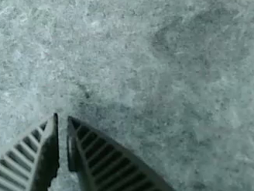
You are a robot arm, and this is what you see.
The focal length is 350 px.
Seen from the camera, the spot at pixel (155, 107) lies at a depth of 16.6cm.
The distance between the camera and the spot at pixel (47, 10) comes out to 16.3cm.
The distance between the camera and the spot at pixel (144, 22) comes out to 16.7cm.
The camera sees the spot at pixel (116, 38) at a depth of 16.6cm.
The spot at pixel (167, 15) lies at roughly 16.8cm from the camera.
